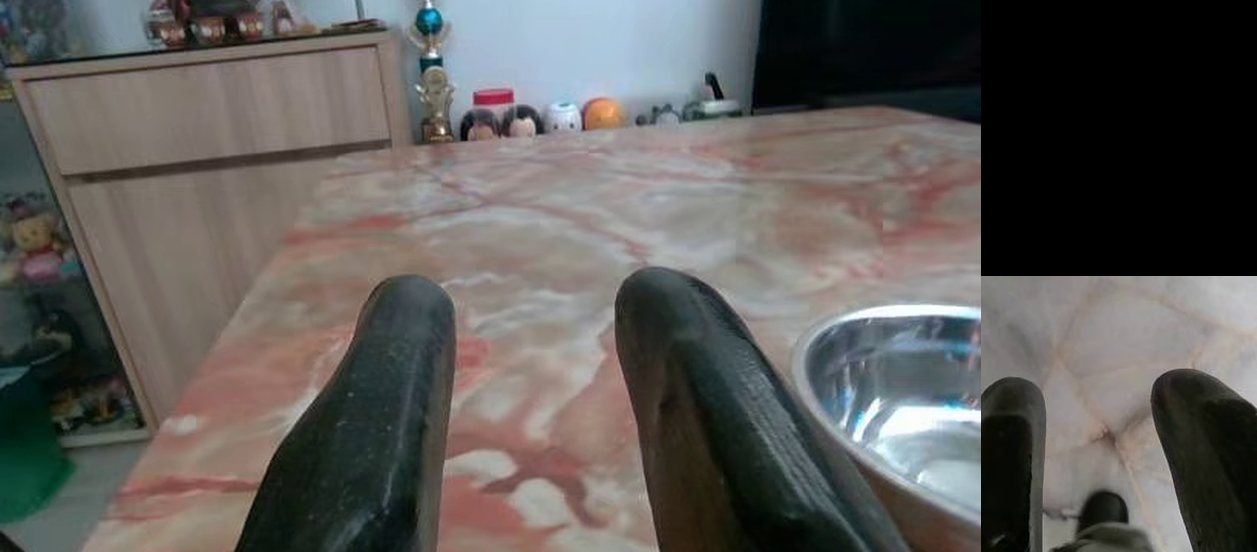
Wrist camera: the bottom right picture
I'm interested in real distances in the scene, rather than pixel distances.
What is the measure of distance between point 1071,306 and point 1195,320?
18.6 cm

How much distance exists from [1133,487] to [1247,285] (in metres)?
0.344

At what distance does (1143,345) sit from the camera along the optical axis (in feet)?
2.150

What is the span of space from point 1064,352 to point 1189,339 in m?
0.187

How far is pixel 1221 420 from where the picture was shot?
77mm

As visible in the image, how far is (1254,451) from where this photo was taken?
0.070 m

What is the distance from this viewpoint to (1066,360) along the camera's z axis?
0.651 m

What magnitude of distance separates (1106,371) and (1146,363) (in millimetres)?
61

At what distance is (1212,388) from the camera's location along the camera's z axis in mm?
89

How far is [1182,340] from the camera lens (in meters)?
0.658

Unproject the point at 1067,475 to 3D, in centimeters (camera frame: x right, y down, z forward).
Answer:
(-7.7, 9.2, 64.4)

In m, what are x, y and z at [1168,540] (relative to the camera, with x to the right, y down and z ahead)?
(0.066, 0.179, 0.643)

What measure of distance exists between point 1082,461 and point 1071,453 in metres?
0.021

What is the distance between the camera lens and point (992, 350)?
64.8cm

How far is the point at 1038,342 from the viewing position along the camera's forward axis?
2.136 feet

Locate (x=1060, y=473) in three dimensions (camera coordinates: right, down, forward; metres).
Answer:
(-0.088, 0.089, 0.644)

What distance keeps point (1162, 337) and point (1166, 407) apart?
574mm

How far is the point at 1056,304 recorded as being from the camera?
2.146ft
